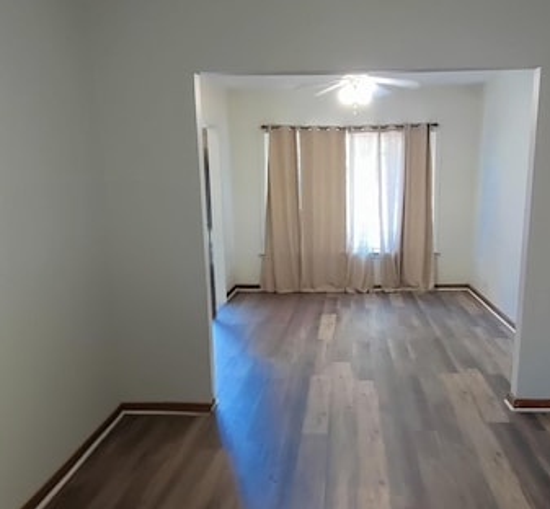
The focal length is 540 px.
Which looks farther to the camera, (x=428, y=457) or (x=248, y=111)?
(x=248, y=111)

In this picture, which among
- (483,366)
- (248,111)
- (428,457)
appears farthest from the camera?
(248,111)

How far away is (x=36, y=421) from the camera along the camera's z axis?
256 centimetres

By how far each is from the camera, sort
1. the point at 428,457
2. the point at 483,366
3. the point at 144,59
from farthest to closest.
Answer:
the point at 483,366 → the point at 144,59 → the point at 428,457

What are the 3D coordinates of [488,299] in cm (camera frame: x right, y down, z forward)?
(248, 53, 599)

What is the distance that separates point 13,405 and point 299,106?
5394 mm

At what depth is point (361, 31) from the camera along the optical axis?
10.1 ft

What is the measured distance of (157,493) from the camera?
2567mm

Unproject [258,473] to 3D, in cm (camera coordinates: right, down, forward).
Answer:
(-8, 114, 268)

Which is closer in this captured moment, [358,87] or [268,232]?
[358,87]

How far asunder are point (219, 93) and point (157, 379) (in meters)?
4.21

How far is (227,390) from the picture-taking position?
382 centimetres

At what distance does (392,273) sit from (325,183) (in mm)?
1439

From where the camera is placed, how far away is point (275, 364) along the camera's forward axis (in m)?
4.32

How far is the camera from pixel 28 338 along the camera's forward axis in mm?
2537

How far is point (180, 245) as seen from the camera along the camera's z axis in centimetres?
334

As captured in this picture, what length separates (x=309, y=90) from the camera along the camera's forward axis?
6769 millimetres

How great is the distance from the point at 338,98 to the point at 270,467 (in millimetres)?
5063

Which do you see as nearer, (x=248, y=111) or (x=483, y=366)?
(x=483, y=366)

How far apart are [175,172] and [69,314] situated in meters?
1.01

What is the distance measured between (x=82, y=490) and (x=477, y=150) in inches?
232

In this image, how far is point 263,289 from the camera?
7218 mm

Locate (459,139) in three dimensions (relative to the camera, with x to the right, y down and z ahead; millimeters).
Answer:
(2318, -1414, 6716)
